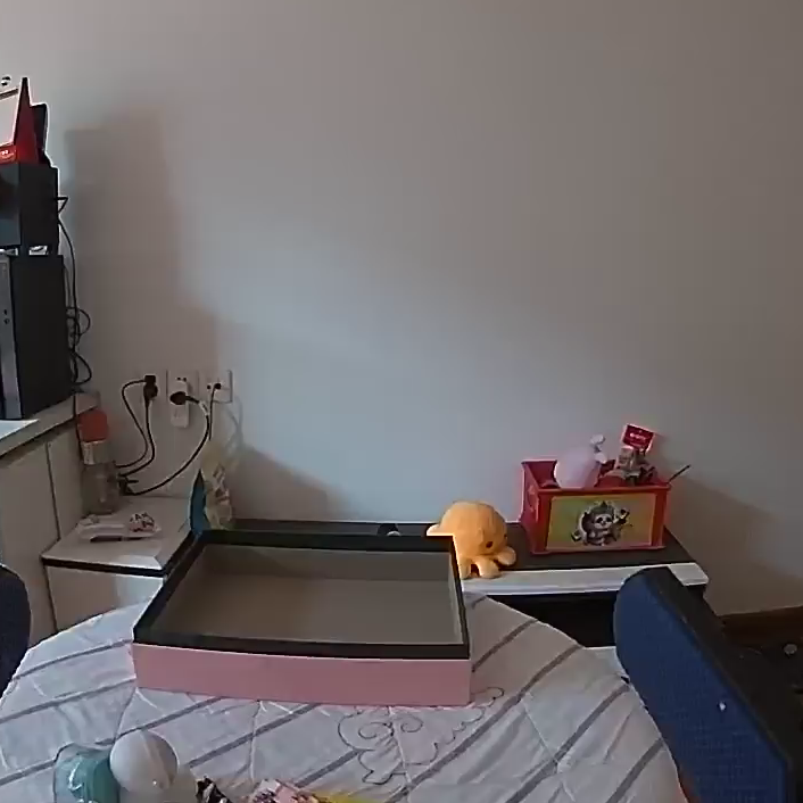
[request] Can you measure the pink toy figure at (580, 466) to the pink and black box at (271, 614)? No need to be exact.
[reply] ~1078 mm
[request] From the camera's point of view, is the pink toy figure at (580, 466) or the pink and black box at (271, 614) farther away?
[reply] the pink toy figure
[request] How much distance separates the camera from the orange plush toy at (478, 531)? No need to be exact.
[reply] ~1454 mm
